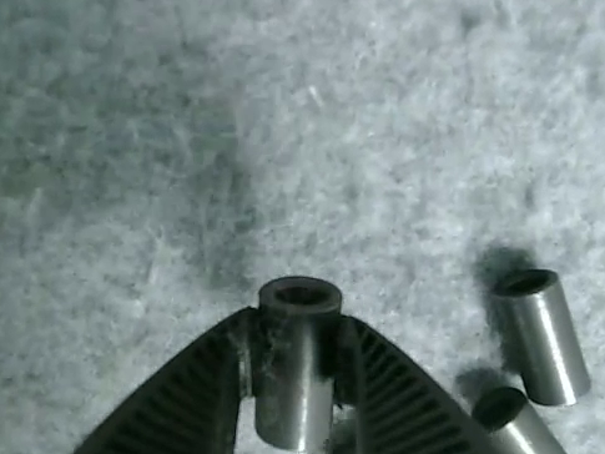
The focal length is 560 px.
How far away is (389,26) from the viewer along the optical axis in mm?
147

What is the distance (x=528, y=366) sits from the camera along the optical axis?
0.493 feet

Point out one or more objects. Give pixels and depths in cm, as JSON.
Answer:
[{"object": "dark sleeve", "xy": [297, 379], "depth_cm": 11.5}]

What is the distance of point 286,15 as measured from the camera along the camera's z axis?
149 millimetres

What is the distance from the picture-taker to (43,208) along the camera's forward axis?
16.6cm

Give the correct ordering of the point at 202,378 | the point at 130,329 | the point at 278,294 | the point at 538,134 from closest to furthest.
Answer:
the point at 202,378, the point at 278,294, the point at 538,134, the point at 130,329

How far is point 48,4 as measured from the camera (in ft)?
0.51

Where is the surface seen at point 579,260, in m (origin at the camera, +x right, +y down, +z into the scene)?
(0.078, 0.009, 0.155)

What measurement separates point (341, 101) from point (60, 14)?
3.10 inches

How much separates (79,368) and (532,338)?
133 mm

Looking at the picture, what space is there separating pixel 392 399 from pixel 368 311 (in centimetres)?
6.6

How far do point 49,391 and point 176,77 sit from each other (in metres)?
0.10

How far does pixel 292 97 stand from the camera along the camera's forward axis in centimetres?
15.3

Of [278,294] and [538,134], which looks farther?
[538,134]

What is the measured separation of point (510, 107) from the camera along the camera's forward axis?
0.486 ft

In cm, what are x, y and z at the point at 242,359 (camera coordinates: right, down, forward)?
(-1.2, 2.6, 11.2)

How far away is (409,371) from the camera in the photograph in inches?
4.07

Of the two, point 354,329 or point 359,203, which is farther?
point 359,203
